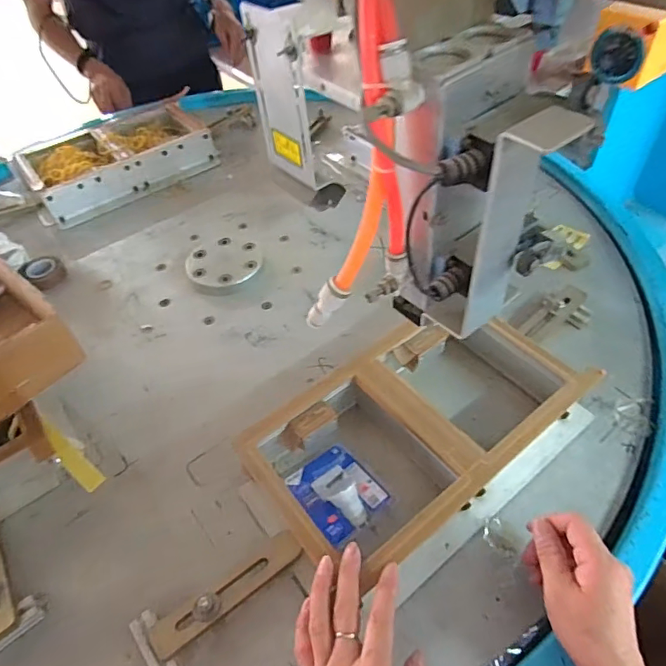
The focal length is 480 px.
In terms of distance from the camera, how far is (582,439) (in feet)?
1.767

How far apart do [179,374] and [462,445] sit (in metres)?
0.368

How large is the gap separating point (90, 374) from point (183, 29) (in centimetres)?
133.5

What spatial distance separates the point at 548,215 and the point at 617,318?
0.248 metres

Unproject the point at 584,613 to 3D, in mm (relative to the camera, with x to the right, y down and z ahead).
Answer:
(189, 211, 363)

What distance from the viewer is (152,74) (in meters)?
1.541

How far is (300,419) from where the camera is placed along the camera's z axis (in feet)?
1.677

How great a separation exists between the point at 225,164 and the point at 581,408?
79.2cm

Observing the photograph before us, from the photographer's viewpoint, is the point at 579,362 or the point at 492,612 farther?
the point at 579,362

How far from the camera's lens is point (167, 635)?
0.414m

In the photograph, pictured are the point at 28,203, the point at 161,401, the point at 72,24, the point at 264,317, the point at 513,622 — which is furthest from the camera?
the point at 72,24

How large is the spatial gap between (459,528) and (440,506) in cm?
6.8

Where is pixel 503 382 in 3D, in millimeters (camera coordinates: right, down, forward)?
(204, 59, 580)

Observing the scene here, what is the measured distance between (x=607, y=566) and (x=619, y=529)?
0.393 feet

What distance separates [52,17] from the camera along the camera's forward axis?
4.293 feet

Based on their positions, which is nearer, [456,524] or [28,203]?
[456,524]

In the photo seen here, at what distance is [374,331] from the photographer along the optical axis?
652 mm

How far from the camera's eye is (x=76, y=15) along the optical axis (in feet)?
4.454

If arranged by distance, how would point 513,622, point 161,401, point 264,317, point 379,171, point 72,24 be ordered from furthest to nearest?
point 72,24
point 264,317
point 161,401
point 513,622
point 379,171

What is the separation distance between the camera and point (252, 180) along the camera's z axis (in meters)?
0.940

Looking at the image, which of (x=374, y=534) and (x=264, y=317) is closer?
(x=374, y=534)

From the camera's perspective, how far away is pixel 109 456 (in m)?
0.562

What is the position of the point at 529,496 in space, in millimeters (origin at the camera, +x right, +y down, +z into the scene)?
(203, 169, 500)
